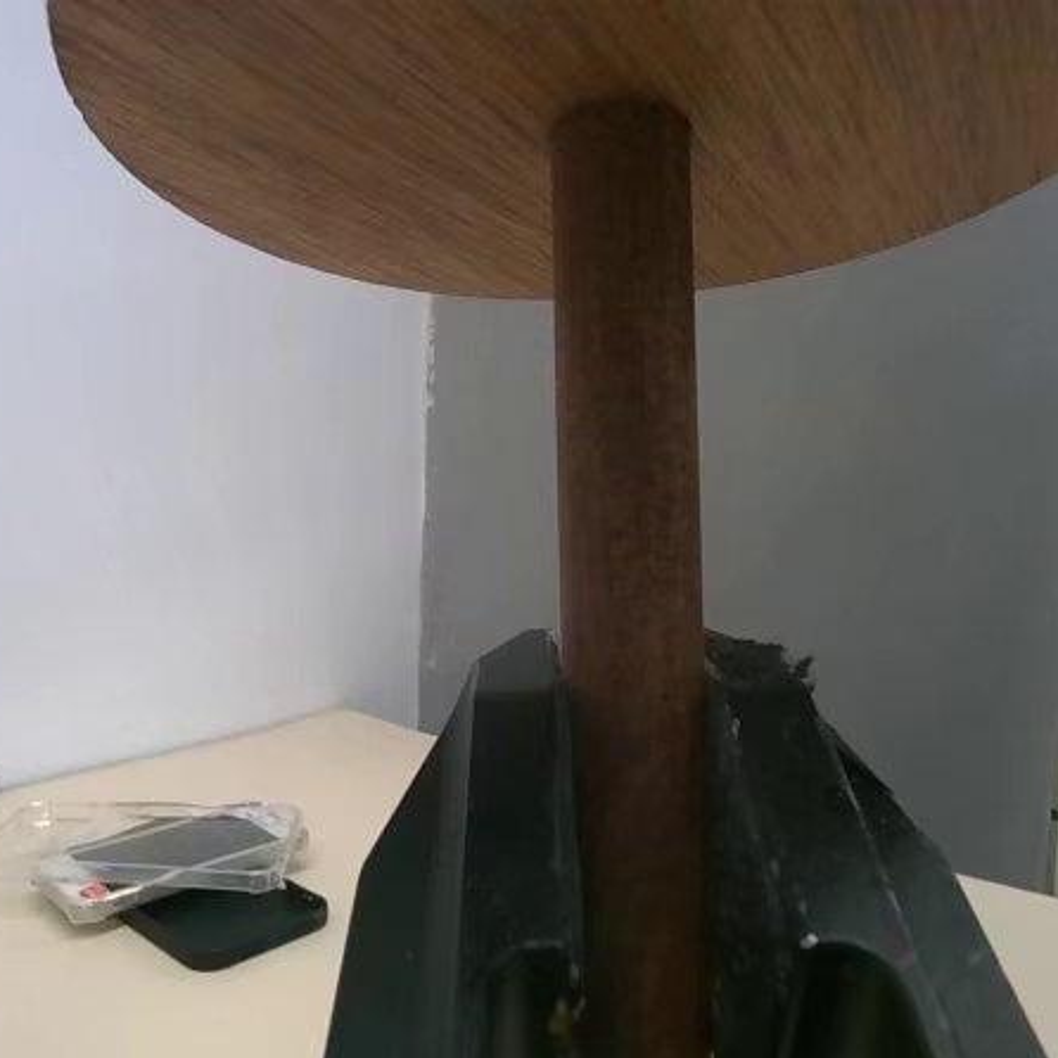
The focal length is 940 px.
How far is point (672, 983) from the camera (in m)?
0.075
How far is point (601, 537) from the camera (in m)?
0.079
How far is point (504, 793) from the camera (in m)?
0.067
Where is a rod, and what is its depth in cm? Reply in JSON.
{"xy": [625, 425], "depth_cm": 8.0}
